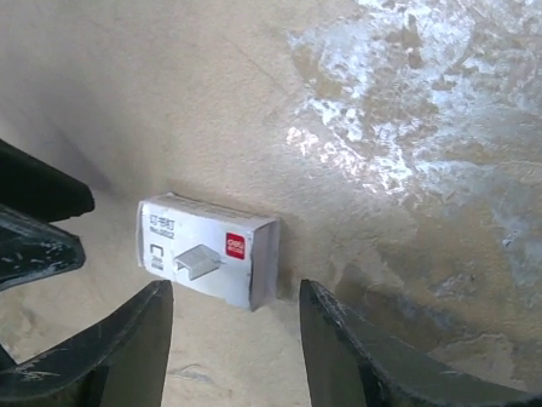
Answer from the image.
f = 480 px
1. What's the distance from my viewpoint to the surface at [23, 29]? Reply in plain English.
About 24.2 centimetres from the camera.
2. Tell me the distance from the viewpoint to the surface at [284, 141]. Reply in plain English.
16.2 centimetres, roughly.
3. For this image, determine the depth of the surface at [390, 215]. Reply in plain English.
I'd estimate 14.6 centimetres.
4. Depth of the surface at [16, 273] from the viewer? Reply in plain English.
Estimated at 16.8 centimetres.
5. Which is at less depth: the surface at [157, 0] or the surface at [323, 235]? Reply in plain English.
The surface at [323, 235] is closer.
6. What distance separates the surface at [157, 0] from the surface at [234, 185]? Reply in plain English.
Straight line: 7.7 centimetres.
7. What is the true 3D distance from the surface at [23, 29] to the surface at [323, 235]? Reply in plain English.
They're about 19.5 centimetres apart.
